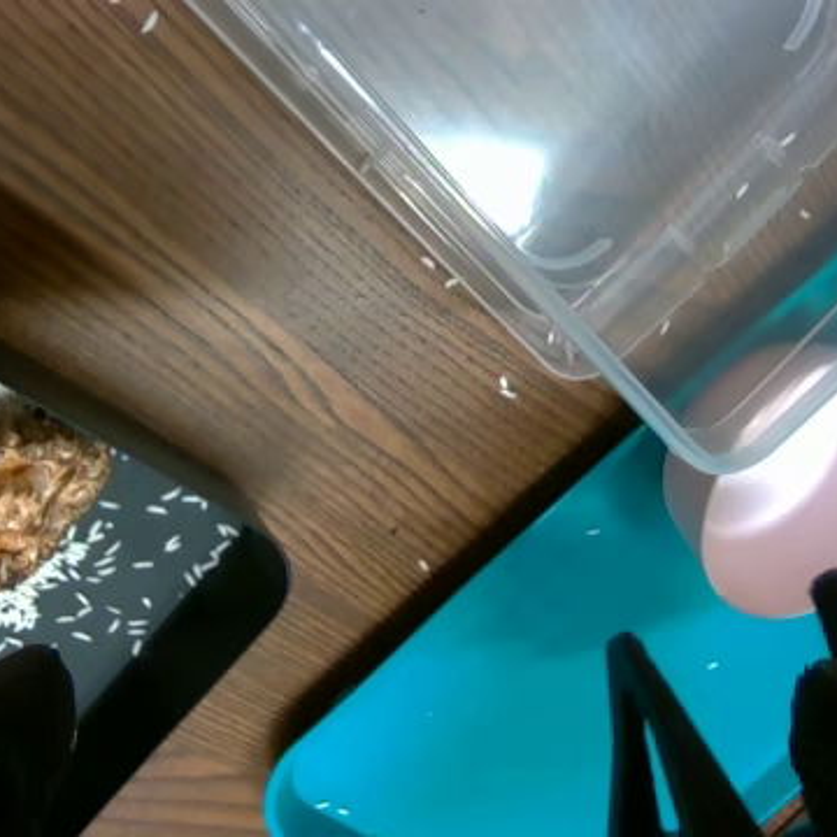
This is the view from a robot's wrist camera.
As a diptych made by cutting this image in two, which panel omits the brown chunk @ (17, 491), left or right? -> right
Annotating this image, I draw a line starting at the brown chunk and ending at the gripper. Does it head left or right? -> right
